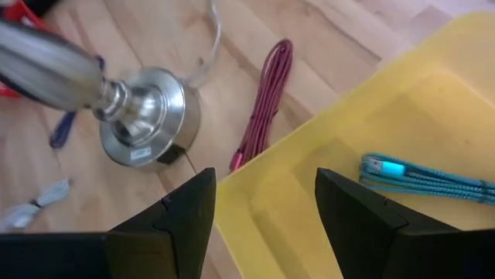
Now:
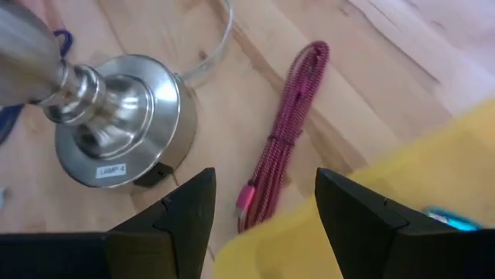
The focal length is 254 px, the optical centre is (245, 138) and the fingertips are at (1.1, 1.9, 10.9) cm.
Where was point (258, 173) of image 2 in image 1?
[244, 144]
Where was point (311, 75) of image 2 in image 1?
[280, 67]
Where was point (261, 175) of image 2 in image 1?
[247, 145]
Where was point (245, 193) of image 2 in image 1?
[235, 158]
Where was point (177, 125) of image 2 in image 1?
[184, 118]
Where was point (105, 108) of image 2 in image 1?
[132, 109]
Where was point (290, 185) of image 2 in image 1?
[268, 149]
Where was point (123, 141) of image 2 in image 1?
[146, 131]
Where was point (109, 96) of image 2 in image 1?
[134, 100]
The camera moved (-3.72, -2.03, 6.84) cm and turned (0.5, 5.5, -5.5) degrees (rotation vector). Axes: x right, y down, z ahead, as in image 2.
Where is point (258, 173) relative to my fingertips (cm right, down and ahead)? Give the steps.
Match in image 1: (244, 144)
Lens distortion: small
Without the rotation = (244, 144) rotated by (-0.5, -5.5, 5.5) degrees = (219, 145)
Parallax in x = 219 - 258 = -39 px
Pixels from centre = 219 - 245 = -26 px
Depth = (focal length × move right - pixels from centre × move ahead) / parallax = (254 × (-3.72) - (-26) × 6.84) / (-39) = (-944.88 - (-177.84)) / (-39) = -767.04 / (-39) = 19.7 cm
Right of the camera = (x - centre x) × depth / focal length = (258 - 245) × 19.7 / 254 = 1.0 cm
Down from the camera = (y - centre y) × depth / focal length = (173 - 138) × 19.7 / 254 = 2.7 cm
Offset = (right, down, depth) - fingertips = (1.0, 2.7, 19.7) - (1.1, 1.9, 10.9) = (-0.1, 0.8, 8.8) cm
Between the fingers? no
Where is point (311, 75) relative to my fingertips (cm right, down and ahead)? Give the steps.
Match in image 1: (280, 67)
Lens distortion: small
Without the rotation = (280, 67) rotated by (-0.5, -5.5, 5.5) degrees = (262, 73)
Parallax in x = 262 - 311 = -49 px
Pixels from centre = 262 - 245 = 17 px
Depth = (focal length × move right - pixels from centre × move ahead) / parallax = (254 × (-3.72) - 17 × 6.84) / (-49) = (-944.88 - 116.28) / (-49) = -1061.16 / (-49) = 21.7 cm
Right of the camera = (x - centre x) × depth / focal length = (311 - 245) × 21.7 / 254 = 5.6 cm
Down from the camera = (y - centre y) × depth / focal length = (75 - 138) × 21.7 / 254 = -5.4 cm
Offset = (right, down, depth) - fingertips = (5.6, -5.4, 21.7) - (1.1, 1.9, 10.9) = (4.5, -7.3, 10.8) cm
Between the fingers? no
